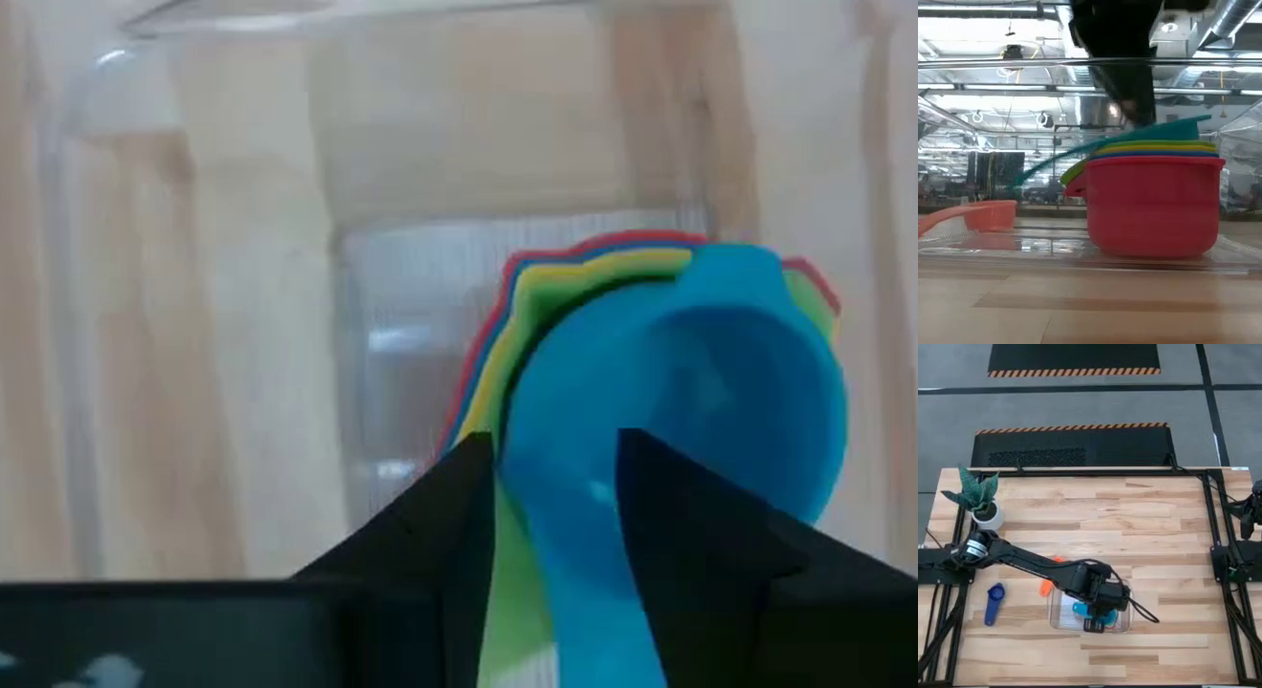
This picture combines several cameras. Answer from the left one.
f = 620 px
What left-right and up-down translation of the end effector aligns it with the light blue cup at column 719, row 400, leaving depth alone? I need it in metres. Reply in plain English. 0.032 metres right and 0.007 metres up, roughly.
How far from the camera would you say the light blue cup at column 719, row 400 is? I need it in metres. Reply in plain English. Close to 0.117 metres.
